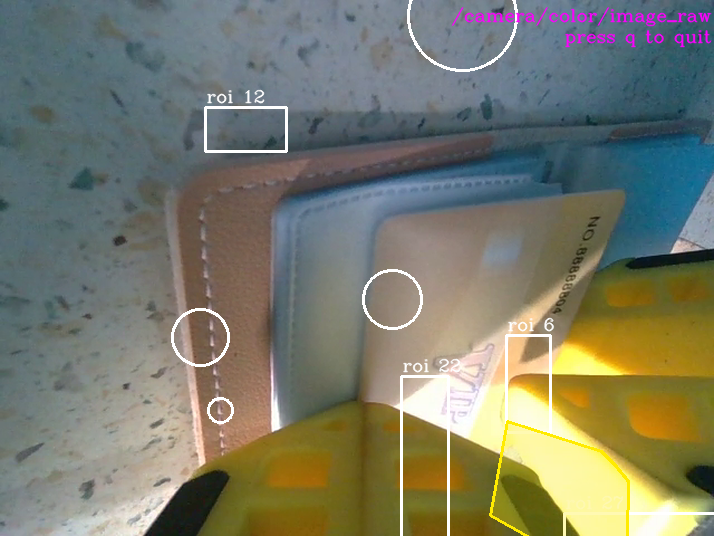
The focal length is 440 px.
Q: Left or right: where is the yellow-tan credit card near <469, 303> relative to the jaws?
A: Right
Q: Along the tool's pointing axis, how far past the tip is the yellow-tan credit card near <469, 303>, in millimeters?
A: 9 mm
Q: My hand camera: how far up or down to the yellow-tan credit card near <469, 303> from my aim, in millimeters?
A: Up 26 mm
